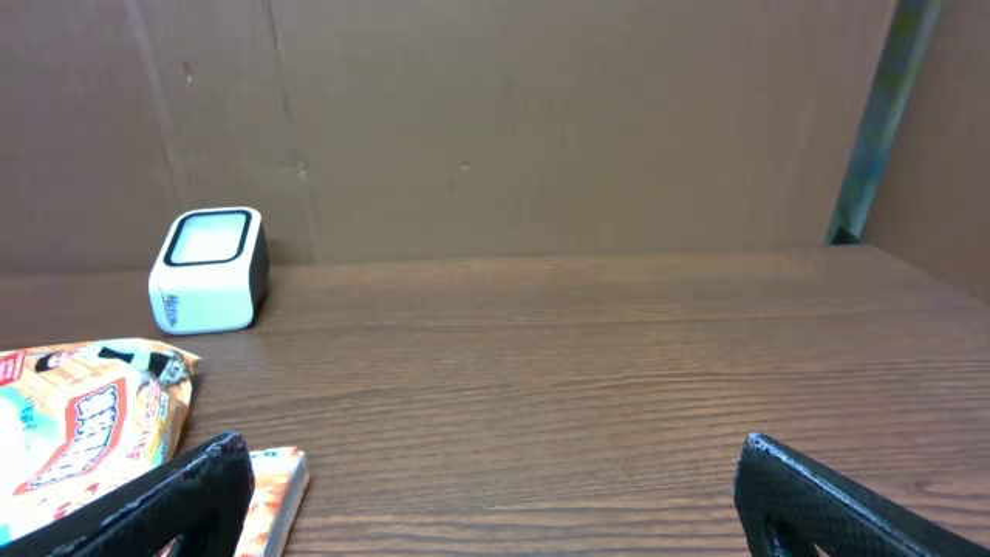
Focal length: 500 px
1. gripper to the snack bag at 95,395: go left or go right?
Left.
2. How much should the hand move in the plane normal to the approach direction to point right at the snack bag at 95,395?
Left: 26.4 centimetres; down: 13.8 centimetres.
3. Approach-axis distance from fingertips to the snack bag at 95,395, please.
19.4 centimetres.
